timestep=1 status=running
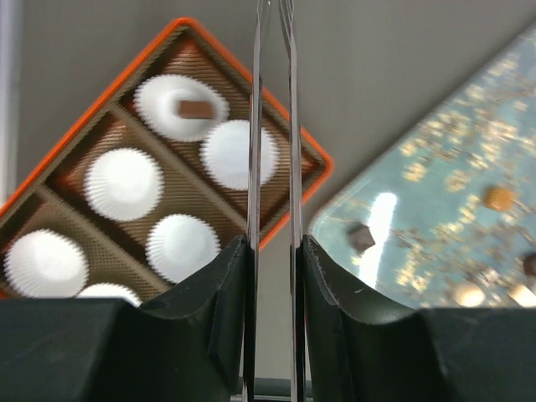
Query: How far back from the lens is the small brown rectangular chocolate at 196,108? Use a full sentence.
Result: In this image, the depth of the small brown rectangular chocolate at 196,108 is roughly 33.2 centimeters.
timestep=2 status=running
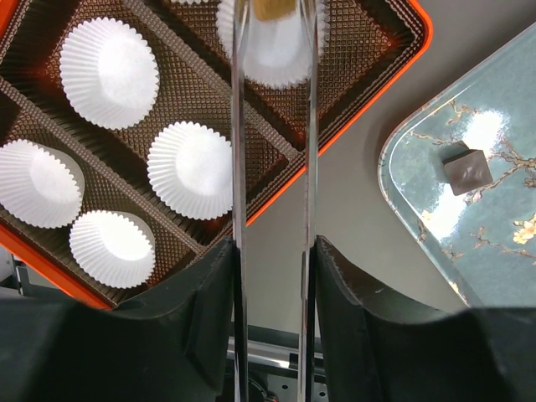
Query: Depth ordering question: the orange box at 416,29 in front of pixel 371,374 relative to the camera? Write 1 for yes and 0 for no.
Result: 0
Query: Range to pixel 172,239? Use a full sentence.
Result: From where the picture was taken, pixel 172,239 is about 29.2 centimeters away.
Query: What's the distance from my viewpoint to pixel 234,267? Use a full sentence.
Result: Pixel 234,267 sits 13.7 centimeters from the camera.
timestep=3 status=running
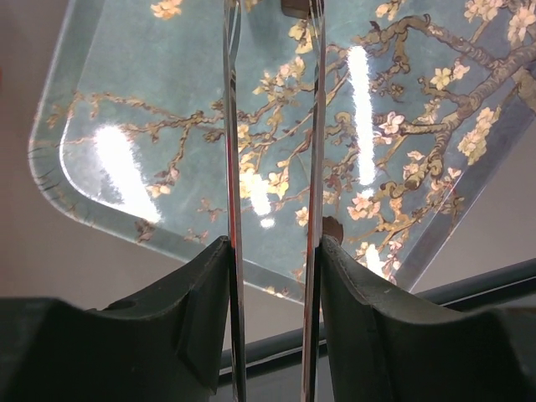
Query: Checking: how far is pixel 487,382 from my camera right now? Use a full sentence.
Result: Pixel 487,382 appears at a camera distance of 3.5 centimeters.
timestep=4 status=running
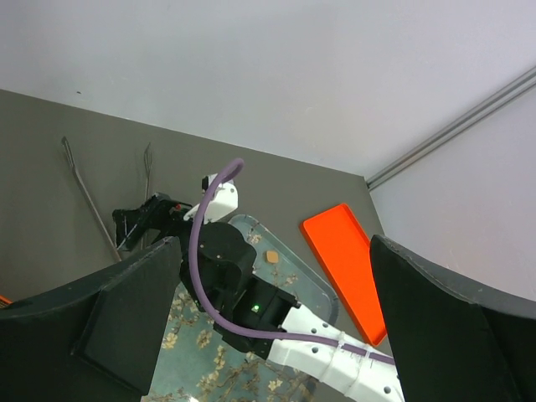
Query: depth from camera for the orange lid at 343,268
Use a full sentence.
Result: The orange lid at 343,268 has a depth from the camera of 79.6 centimeters.
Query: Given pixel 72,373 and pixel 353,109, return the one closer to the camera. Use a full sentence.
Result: Measured from the camera, the closer of pixel 72,373 and pixel 353,109 is pixel 72,373.
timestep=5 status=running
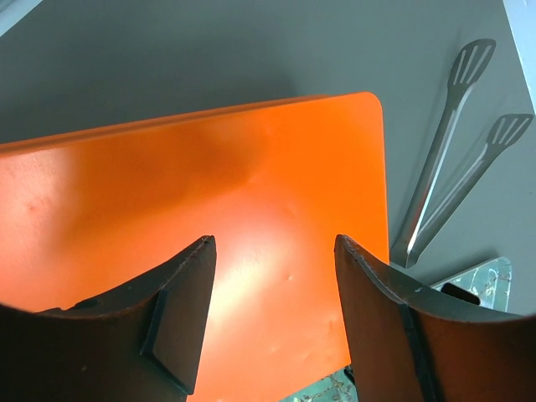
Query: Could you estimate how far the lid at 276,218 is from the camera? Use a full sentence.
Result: In camera coordinates, the lid at 276,218 has a depth of 18.9 centimeters.
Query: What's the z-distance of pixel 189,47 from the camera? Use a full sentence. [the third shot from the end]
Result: Pixel 189,47 sits 20.9 centimeters from the camera.
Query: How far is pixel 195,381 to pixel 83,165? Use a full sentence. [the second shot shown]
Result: A straight line from pixel 195,381 to pixel 83,165 would be 25.8 centimeters long.
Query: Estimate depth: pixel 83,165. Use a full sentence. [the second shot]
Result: The range from the camera to pixel 83,165 is 27.9 centimeters.
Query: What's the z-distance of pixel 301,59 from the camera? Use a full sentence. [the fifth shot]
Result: The camera sees pixel 301,59 at a depth of 28.5 centimeters.
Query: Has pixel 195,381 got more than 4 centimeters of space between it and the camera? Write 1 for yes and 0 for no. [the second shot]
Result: 1
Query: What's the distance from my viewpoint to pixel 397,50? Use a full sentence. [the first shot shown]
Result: From the lens, pixel 397,50 is about 36.8 centimeters away.
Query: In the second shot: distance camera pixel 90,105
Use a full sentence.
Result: Along the camera's viewing axis, pixel 90,105 is 24.0 centimeters out.
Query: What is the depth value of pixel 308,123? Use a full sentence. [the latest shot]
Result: The distance between the camera and pixel 308,123 comes out to 18.6 centimeters.
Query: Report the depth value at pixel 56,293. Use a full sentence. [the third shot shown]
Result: Pixel 56,293 appears at a camera distance of 26.2 centimeters.
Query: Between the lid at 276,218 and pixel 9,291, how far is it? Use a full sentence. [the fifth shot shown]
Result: The distance of pixel 9,291 from the lid at 276,218 is about 12.9 centimeters.
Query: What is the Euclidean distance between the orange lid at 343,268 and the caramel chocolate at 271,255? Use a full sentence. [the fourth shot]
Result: Going straight from the orange lid at 343,268 to the caramel chocolate at 271,255 covers 21.8 centimeters.
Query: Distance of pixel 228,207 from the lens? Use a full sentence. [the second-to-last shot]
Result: The z-distance from the camera to pixel 228,207 is 45.3 centimeters.
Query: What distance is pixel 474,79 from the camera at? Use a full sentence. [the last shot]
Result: Pixel 474,79 has a depth from the camera of 35.5 centimeters.
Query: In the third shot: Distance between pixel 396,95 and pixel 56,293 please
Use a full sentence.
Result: The straight-line distance between pixel 396,95 and pixel 56,293 is 30.5 centimeters.
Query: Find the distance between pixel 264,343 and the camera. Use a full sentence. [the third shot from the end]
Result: The camera depth at pixel 264,343 is 31.0 centimeters.
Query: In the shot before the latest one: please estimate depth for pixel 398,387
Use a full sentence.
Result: Along the camera's viewing axis, pixel 398,387 is 35.5 centimeters out.
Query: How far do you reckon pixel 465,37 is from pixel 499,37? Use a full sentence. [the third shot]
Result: The straight-line distance between pixel 465,37 and pixel 499,37 is 2.7 centimeters.
